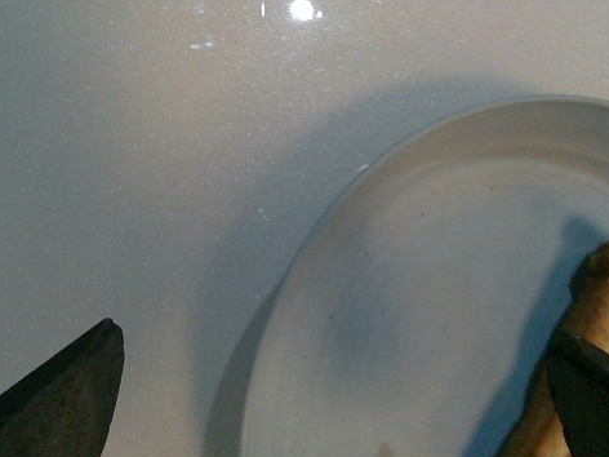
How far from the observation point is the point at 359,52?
0.569 ft

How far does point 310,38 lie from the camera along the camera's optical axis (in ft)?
0.560

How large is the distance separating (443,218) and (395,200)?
1.7 centimetres

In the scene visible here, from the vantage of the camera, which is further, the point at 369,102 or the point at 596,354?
the point at 369,102

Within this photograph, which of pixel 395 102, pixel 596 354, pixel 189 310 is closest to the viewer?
pixel 596 354

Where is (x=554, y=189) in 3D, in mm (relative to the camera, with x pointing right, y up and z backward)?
(83, 13, -174)

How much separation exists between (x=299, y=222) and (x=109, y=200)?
0.191ft

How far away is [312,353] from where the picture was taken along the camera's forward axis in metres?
0.150

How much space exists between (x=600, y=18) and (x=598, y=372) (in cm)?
16.2

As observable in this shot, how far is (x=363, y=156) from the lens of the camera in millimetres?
167

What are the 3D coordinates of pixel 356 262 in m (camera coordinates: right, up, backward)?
(0.016, -0.010, -0.157)

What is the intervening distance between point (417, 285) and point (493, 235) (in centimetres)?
3.1

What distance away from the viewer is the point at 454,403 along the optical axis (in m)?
0.158

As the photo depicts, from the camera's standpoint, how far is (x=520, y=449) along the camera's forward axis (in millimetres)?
148

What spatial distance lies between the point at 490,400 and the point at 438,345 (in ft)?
0.078

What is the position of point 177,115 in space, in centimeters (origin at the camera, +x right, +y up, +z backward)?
(-4.0, 3.5, -15.9)

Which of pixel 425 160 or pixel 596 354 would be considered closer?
pixel 596 354

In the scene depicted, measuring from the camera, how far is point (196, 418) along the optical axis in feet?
0.482

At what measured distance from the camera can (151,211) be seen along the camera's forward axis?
0.505ft

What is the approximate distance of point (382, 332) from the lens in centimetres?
15.6

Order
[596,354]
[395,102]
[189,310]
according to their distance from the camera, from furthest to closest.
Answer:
[395,102] > [189,310] > [596,354]

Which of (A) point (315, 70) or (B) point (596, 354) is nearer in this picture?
(B) point (596, 354)

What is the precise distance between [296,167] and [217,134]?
27 millimetres
